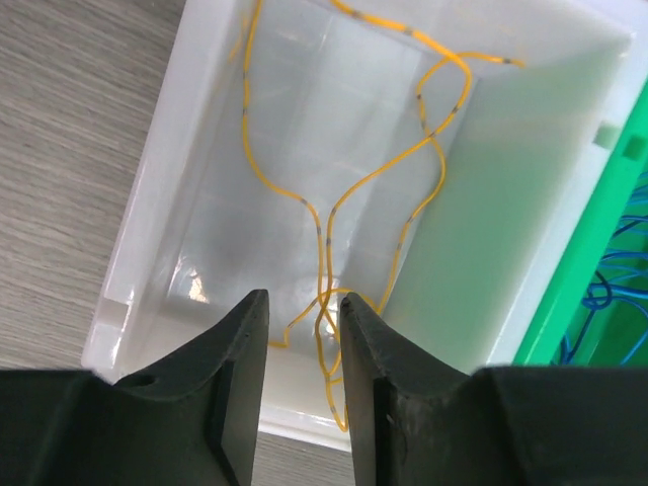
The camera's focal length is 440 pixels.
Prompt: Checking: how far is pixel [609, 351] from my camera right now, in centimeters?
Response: 22.3 centimeters.

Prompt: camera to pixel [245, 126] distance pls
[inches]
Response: 7.1 inches.

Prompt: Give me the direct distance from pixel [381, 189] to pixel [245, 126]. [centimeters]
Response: 6.5 centimeters.

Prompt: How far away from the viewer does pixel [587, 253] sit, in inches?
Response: 5.2 inches.

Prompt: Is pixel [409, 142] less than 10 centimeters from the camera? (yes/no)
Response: No.

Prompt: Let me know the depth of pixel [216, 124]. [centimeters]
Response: 17.7 centimeters.

